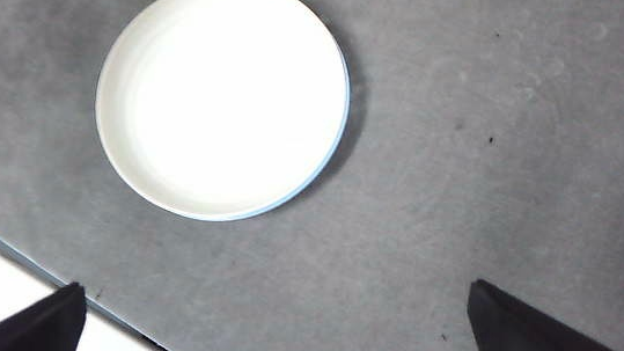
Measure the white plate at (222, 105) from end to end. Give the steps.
True size ≈ 20.3 cm
Edge pixels: (134, 188), (311, 11)
Apparent size = √((311 - 134)² + (188 - 11)²) = 250 px
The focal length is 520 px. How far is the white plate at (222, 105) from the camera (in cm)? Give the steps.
Depth = focal length × true size / apparent size = 520 × 20.3 / 250 = 42.2 cm
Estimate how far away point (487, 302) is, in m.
0.11
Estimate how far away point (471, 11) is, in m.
0.43
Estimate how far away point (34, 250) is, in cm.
45.0
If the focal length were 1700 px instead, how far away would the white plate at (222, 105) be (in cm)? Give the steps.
Depth = focal length × true size / apparent size = 1700 × 20.3 / 250 = 138.0 cm
